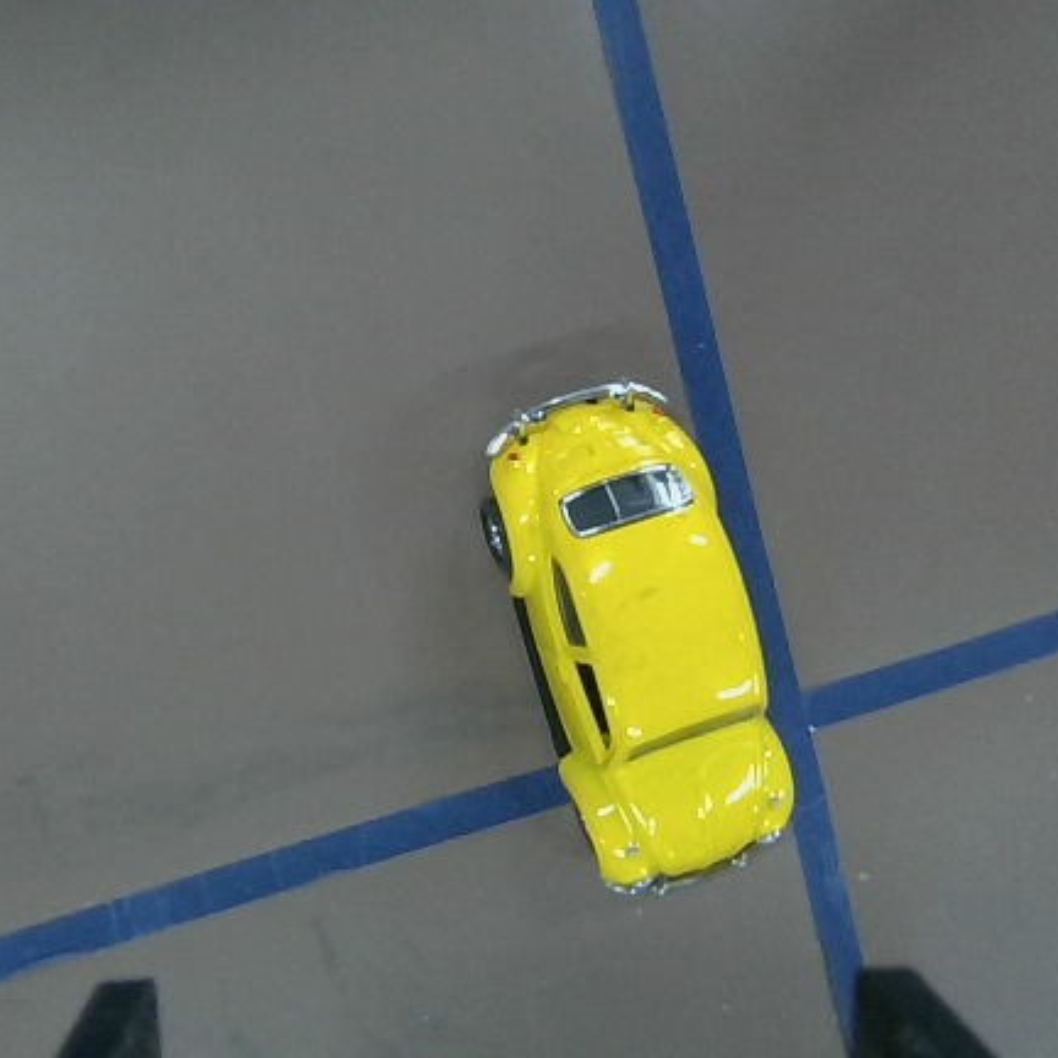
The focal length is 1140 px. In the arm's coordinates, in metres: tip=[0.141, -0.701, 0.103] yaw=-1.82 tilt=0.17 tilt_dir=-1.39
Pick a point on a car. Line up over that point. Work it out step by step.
Car: at (608, 540)
Where the gripper would land: (397, 823)
Gap right in the image ≈ 0.039 m
Gap up in the image ≈ 0.063 m
Image right, in the arm's axes = (cos(yaw), sin(yaw)) = (cos(-1.82), sin(-1.82)) = (-0.247, -0.969)
Image up, in the arm's axes = (-sin(yaw), cos(yaw)) = (0.969, -0.247)
Move = gap right × image right + gap up × image up = 0.039 × (-0.247, -0.969) + 0.063 × (0.969, -0.247) = (0.051, -0.053) m
Goal = tip + move = (0.141, -0.701) + (0.051, -0.053) = (0.192, -0.754) m
Distance to move = √(0.051² + (-0.053)²) = 0.074 m
Lined up to begin with (within 0.02 m)? 0.074 ≥ 0.02, so no
